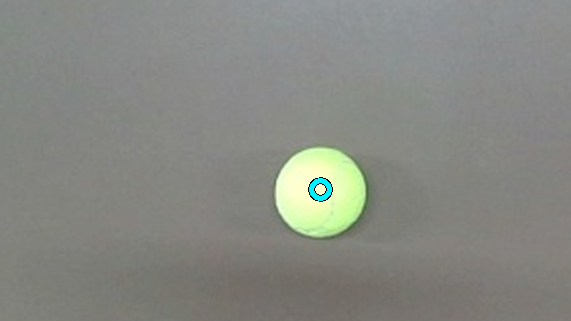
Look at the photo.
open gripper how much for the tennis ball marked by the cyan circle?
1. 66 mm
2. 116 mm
1
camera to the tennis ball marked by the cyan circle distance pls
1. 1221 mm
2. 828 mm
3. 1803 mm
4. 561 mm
4
